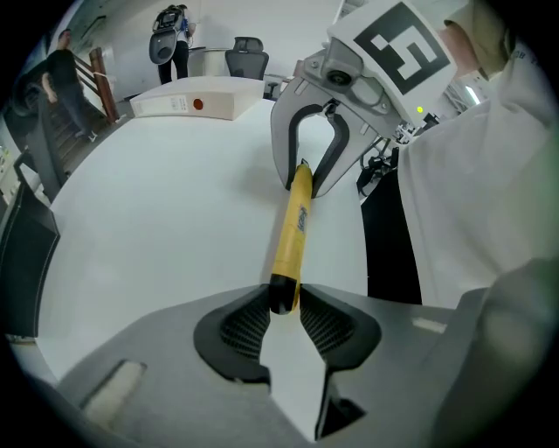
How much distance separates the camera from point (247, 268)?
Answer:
Roughly 10.9 centimeters from the viewpoint.
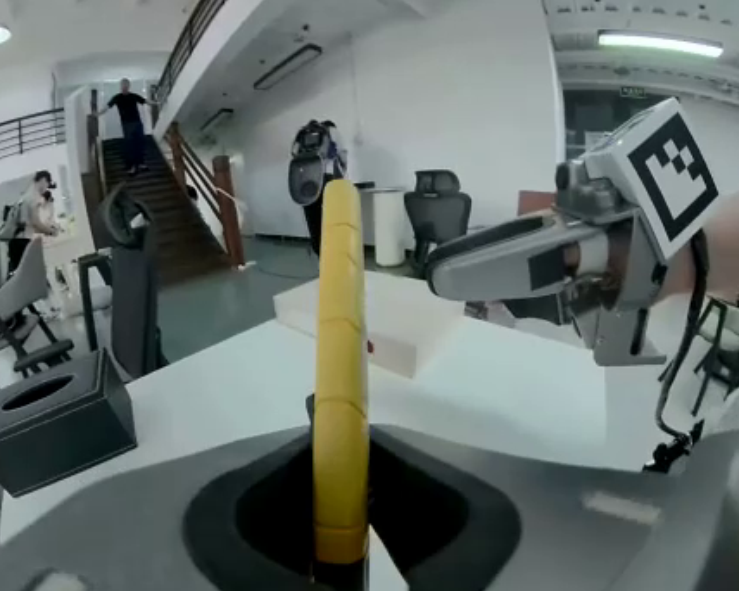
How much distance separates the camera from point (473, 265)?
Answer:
Roughly 14.7 centimeters from the viewpoint.
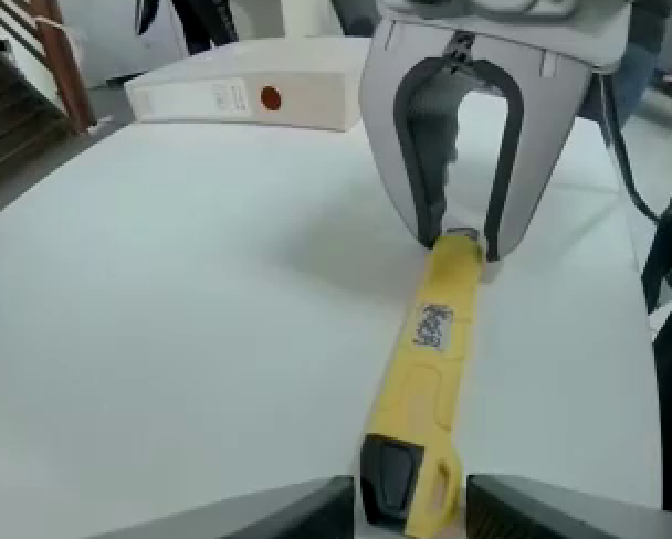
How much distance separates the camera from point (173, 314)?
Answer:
Roughly 17.1 centimeters from the viewpoint.
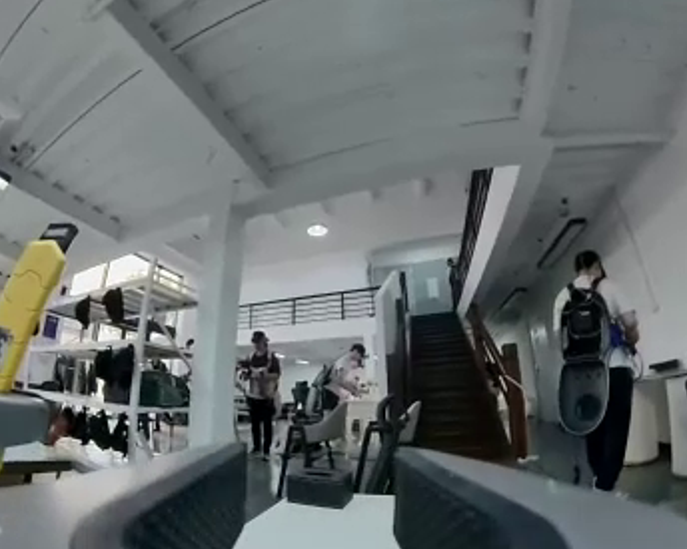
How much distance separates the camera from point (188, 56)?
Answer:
Roughly 139.1 centimeters from the viewpoint.
